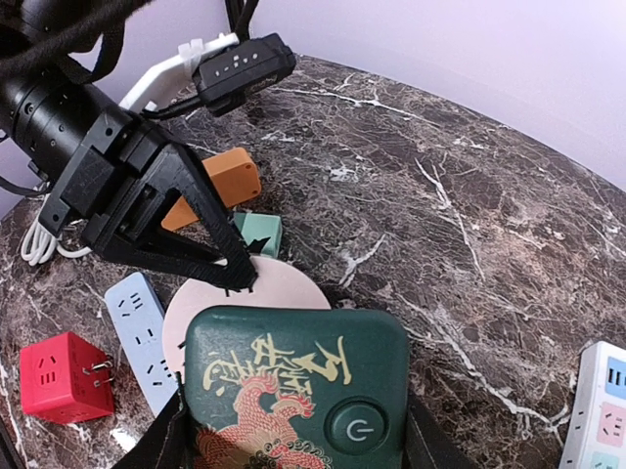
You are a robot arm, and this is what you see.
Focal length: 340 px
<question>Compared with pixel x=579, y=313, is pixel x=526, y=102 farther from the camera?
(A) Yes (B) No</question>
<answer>A</answer>
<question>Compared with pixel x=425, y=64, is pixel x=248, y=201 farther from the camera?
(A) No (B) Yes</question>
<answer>A</answer>
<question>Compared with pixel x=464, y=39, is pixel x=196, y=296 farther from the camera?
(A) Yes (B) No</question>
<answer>B</answer>
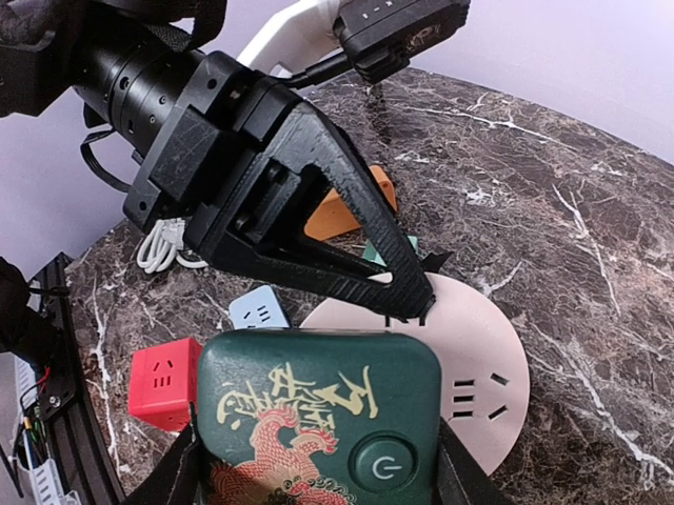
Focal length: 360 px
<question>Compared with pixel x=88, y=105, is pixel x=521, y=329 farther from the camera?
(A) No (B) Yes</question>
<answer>B</answer>
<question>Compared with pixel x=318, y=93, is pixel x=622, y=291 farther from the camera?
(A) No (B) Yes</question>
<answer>A</answer>
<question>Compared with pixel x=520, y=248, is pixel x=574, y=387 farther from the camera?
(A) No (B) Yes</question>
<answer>A</answer>
